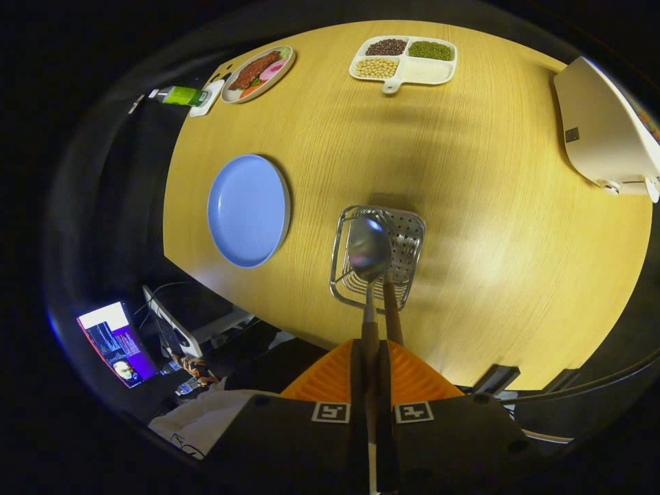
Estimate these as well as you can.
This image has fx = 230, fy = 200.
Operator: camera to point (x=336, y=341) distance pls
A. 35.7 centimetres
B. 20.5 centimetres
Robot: A
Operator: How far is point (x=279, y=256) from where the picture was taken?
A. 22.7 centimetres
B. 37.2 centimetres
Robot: B
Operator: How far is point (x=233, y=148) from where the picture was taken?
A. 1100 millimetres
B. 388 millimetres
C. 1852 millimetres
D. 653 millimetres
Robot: B
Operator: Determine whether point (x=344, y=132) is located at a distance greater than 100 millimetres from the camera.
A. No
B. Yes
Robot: B
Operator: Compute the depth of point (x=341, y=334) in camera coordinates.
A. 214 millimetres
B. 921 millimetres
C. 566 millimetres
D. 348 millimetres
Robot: D
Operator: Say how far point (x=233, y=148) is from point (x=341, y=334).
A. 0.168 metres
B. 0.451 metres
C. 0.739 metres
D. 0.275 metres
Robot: B
